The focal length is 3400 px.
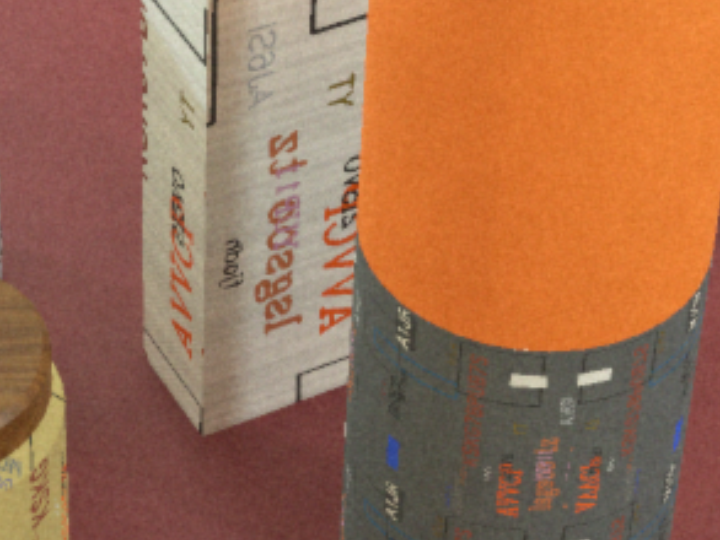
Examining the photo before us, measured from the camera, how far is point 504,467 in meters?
0.832

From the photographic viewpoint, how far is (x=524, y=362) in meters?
0.807

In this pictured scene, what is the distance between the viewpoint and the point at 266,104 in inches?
36.13

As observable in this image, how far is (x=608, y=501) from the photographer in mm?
848

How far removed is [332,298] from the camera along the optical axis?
38.70 inches

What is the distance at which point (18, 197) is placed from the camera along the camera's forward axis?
106.6cm

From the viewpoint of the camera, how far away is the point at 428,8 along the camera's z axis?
759 millimetres

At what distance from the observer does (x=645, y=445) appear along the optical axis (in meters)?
0.842

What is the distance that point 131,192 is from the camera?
1.070 metres
